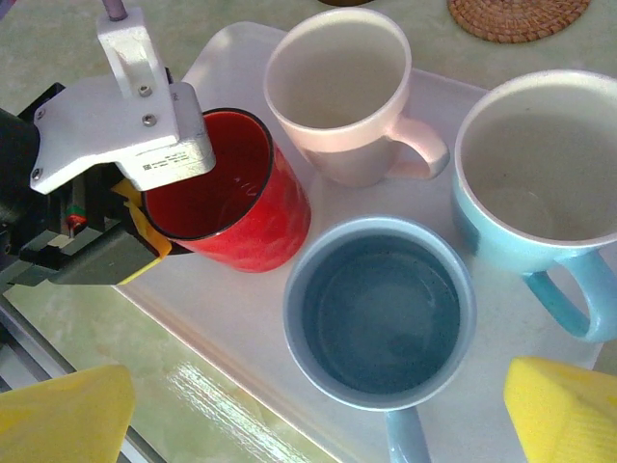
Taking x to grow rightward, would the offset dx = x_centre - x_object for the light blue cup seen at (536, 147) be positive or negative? negative
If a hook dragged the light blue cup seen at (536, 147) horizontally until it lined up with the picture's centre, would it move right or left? left
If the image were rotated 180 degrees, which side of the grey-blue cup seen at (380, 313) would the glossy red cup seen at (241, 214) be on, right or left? right
